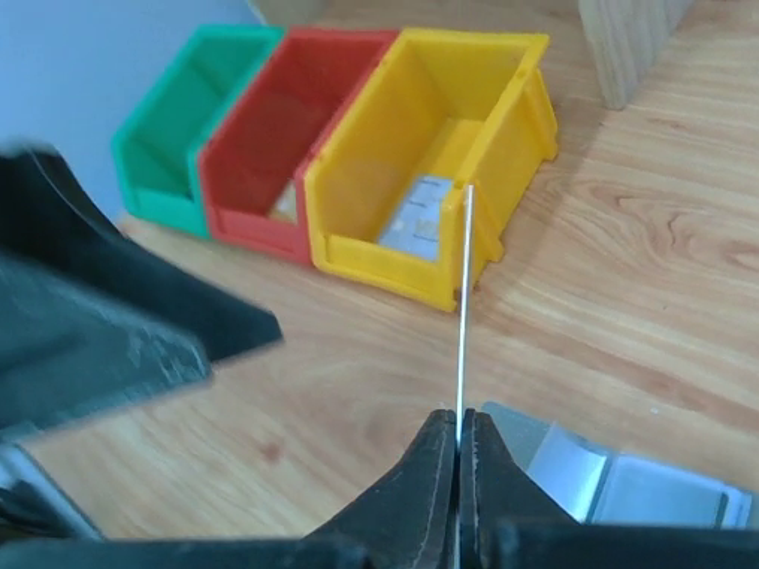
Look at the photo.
Operator: Give the true size of the yellow bin at (447, 120) along its longest axis. Measure in inches.
Robot: At full length, the yellow bin at (447, 120) measures close to 7.3 inches.
Operator: I'd like to know the width of the yellow bin at (447, 120). Measure in inches.
Robot: The yellow bin at (447, 120) measures 5.1 inches across.
Operator: What distance separates the glossy plastic green bin at (180, 112) from the camera in inches?
Robot: The camera sees the glossy plastic green bin at (180, 112) at a depth of 22.7 inches.
